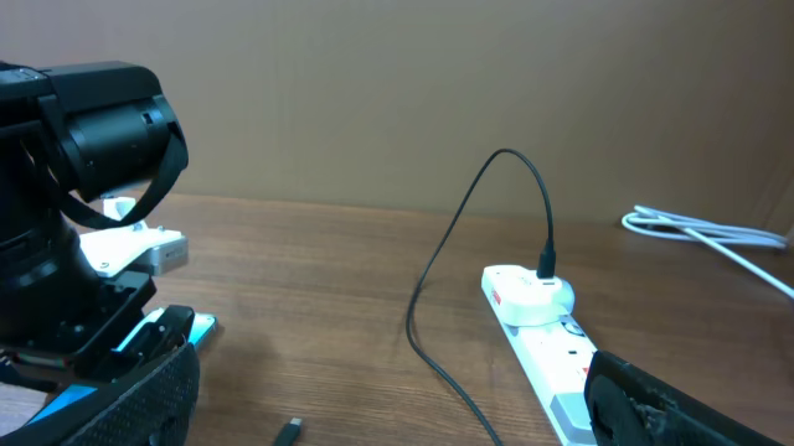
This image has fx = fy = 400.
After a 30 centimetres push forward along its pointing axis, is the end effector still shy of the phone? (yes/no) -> no
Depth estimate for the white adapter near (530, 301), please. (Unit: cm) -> 35.4
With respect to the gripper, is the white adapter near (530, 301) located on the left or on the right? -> right
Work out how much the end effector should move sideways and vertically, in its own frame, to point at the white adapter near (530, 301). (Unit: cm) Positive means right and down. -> (11.9, 14.0)
